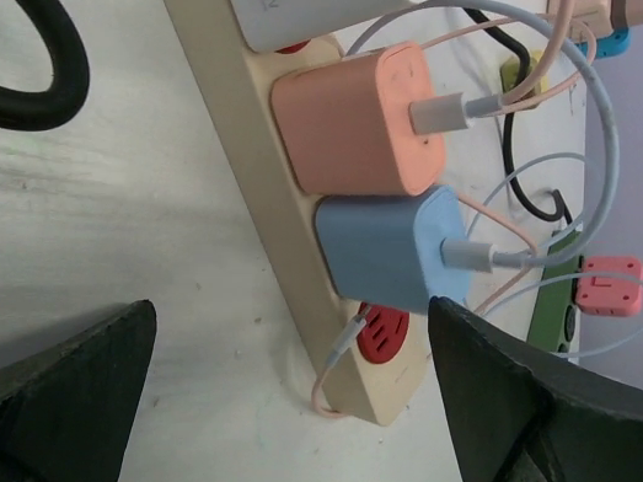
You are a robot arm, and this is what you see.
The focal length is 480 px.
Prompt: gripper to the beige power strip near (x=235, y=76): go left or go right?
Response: left

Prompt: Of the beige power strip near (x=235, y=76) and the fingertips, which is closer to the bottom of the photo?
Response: the fingertips

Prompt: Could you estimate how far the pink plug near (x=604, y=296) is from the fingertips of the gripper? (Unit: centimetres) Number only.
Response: 43.1

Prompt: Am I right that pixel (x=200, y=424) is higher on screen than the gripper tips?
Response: no

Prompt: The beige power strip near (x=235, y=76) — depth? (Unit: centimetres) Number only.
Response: 15.5

